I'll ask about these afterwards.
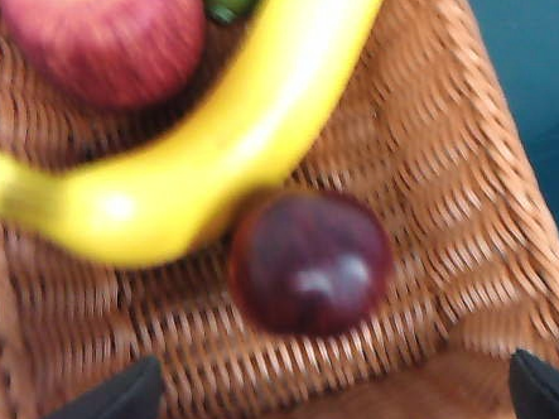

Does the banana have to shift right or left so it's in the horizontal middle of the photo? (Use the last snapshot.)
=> Right
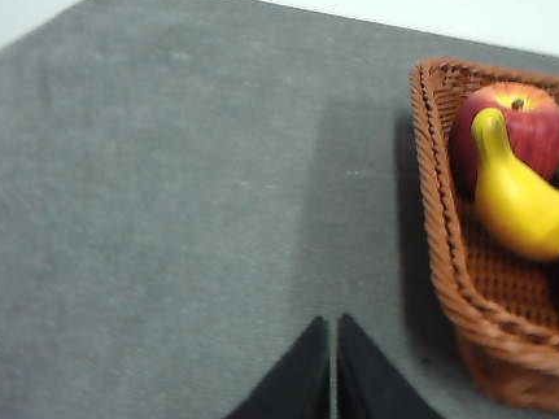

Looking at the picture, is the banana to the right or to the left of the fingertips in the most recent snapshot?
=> Right
